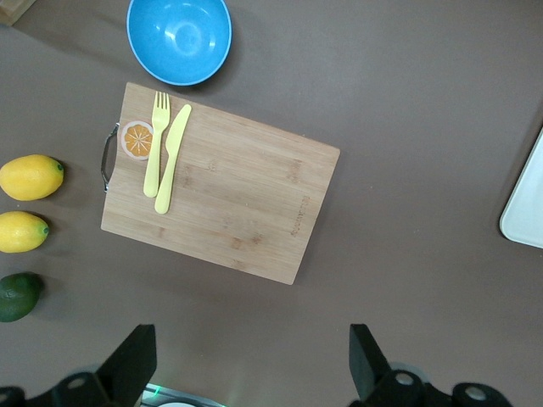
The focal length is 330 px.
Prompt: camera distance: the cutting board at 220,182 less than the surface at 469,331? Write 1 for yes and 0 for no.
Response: 1

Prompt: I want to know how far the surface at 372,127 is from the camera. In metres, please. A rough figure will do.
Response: That's 0.50 m.

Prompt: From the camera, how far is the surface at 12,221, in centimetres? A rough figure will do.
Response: Depth: 50 cm.

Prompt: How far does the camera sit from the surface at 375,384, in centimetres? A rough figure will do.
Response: Approximately 11 cm.

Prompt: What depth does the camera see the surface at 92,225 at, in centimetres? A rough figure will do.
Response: Close to 55 cm.

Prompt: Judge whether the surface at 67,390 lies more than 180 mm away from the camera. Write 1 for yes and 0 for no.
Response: 0

